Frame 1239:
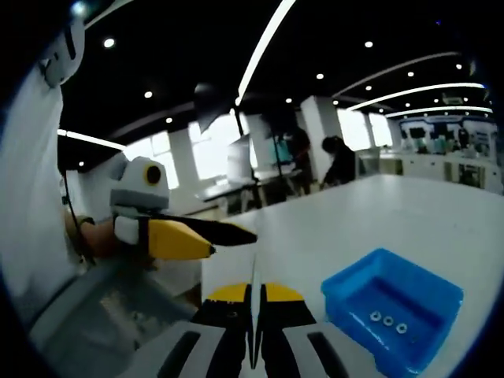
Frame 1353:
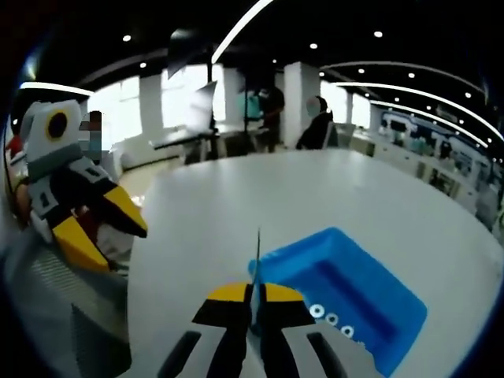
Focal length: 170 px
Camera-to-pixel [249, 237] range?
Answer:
Approximately 265 millimeters.
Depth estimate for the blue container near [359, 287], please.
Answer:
Approximately 152 millimeters.
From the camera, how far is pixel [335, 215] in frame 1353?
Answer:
Approximately 313 millimeters.
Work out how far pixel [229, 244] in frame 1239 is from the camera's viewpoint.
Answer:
Approximately 191 millimeters.
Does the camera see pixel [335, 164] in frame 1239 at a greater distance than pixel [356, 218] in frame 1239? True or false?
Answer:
True.
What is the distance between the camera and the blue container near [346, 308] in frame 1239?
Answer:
Approximately 128 millimeters.
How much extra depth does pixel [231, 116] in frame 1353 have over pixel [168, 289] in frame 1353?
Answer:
Approximately 3405 millimeters.
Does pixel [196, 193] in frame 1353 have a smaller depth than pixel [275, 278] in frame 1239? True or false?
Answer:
False.
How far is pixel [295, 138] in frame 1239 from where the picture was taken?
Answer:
Approximately 2098 millimeters.
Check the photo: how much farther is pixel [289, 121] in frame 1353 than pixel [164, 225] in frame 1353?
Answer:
Approximately 3296 millimeters.
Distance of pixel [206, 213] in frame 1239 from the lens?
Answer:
Approximately 3780 millimeters.
